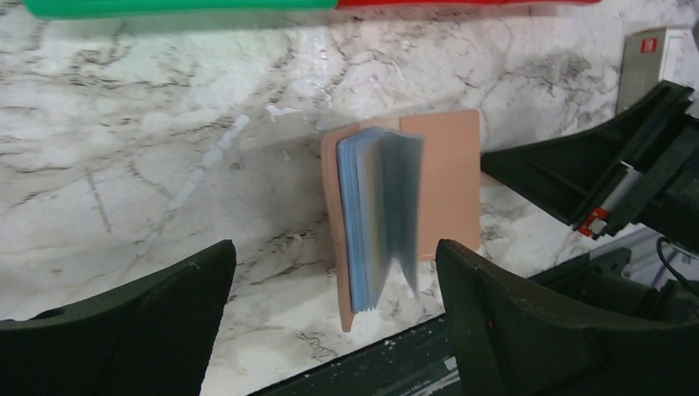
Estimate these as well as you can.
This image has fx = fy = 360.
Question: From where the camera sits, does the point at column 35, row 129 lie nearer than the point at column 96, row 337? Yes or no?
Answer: no

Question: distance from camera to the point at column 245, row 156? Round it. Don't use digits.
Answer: twenty centimetres

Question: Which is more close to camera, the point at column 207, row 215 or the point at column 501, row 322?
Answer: the point at column 501, row 322

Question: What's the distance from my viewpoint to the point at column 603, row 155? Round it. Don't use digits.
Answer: twenty-three centimetres

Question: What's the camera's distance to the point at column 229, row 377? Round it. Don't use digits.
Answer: twenty-two centimetres

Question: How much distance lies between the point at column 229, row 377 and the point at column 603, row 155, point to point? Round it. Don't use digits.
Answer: twenty-eight centimetres

